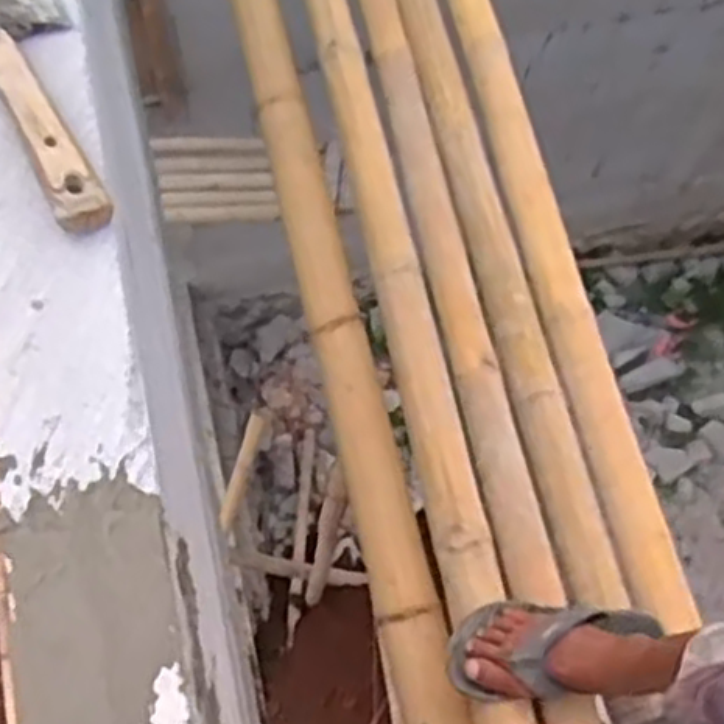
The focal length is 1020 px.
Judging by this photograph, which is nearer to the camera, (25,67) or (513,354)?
(25,67)

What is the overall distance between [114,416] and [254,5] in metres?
1.26

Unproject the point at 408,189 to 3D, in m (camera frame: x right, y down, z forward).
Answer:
(0.067, -0.250, 1.473)

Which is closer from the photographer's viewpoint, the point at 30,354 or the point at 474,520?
the point at 30,354

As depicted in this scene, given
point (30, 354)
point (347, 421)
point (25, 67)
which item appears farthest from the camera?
point (347, 421)

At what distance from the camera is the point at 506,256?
4.589 feet

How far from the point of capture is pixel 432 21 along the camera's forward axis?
1590 millimetres

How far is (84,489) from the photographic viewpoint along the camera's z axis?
0.64m

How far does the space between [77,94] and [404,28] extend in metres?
0.93

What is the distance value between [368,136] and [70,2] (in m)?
0.77

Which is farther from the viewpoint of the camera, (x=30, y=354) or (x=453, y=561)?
(x=453, y=561)

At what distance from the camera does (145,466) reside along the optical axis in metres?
0.65

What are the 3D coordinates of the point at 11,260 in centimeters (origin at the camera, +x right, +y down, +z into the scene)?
(-24.2, -7.0, 69.4)

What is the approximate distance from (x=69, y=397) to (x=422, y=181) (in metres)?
0.89

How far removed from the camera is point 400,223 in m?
1.43

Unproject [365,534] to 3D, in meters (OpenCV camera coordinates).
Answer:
(0.004, 0.235, 1.401)

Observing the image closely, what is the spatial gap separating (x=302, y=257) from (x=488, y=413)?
1.365 ft

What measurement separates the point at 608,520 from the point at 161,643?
79.5 centimetres

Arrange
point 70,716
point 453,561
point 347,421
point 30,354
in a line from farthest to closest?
point 347,421, point 453,561, point 30,354, point 70,716

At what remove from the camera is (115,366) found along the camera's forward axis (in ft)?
2.20

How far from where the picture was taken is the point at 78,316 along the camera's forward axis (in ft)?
2.25

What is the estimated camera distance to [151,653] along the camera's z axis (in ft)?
1.98

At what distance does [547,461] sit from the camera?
1.32 m
